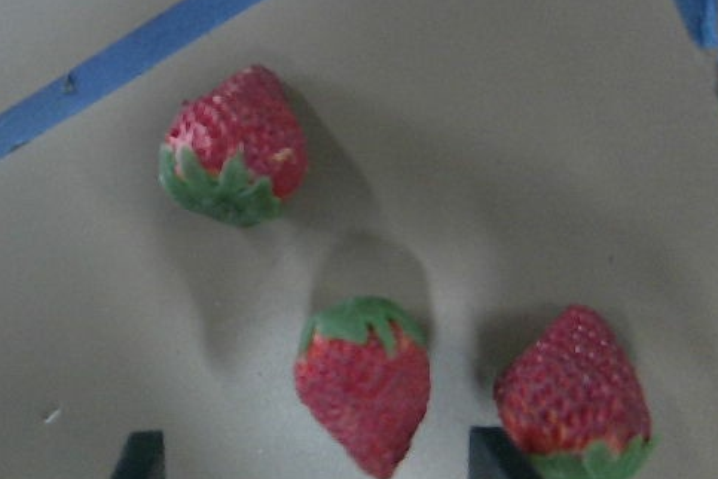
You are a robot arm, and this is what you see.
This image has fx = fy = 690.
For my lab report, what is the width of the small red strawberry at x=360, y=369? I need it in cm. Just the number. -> 3.3
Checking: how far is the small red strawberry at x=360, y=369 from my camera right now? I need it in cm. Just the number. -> 14.9
